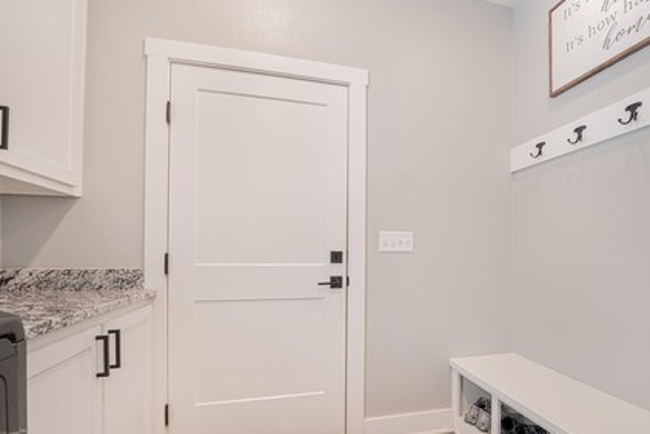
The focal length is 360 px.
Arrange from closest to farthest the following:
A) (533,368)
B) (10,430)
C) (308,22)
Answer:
(10,430), (533,368), (308,22)

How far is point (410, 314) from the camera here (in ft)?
6.68

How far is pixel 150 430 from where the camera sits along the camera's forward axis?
179 cm

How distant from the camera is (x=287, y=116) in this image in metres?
2.06

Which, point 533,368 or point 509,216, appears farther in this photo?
point 509,216

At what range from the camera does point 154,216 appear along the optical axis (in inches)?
76.2

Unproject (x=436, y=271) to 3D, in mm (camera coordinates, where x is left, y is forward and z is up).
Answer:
(-688, 2079, -333)

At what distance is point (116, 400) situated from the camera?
4.74ft

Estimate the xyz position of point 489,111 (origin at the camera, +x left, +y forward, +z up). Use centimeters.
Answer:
(-105, 221, 66)

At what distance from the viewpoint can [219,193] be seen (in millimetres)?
1982

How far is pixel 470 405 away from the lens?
77.5 inches

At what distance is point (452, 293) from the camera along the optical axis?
6.81 ft

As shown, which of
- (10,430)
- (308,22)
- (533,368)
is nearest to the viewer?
(10,430)

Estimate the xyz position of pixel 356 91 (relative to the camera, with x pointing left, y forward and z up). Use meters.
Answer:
(-0.20, 2.10, 0.69)

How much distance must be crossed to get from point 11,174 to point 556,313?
240 cm

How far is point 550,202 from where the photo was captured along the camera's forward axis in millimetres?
1837

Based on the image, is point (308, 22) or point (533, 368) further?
point (308, 22)

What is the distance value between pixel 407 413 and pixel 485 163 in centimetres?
159

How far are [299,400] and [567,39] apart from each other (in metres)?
2.38

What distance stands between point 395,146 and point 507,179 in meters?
0.77

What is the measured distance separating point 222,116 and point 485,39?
1.66 metres

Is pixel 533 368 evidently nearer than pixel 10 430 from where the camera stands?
No

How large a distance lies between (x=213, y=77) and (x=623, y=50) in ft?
6.35
